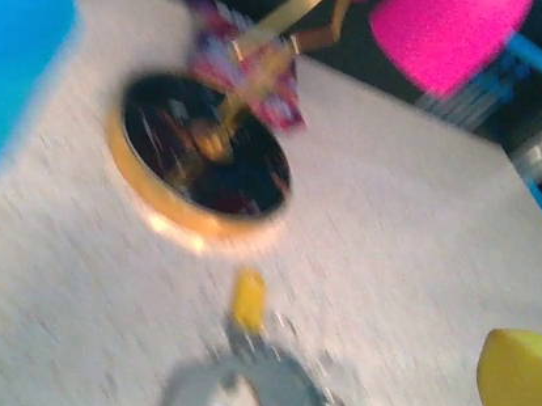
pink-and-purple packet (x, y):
[282, 104]
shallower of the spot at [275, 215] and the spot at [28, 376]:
spot at [28, 376]
